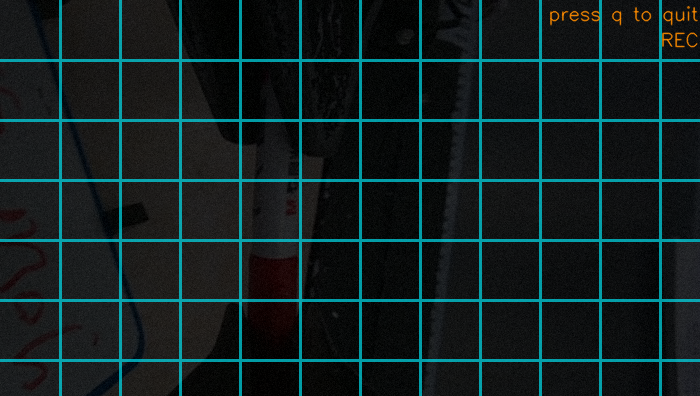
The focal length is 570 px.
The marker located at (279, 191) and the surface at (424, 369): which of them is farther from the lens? surface at (424, 369)
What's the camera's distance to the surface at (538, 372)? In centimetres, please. 54.8
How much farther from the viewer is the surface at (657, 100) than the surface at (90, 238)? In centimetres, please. 36.5
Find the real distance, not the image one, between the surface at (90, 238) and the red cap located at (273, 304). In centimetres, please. 23.8
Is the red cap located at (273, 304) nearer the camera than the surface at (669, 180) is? yes
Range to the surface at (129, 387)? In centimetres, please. 35.4
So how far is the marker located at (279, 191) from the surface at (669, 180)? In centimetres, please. 67.3
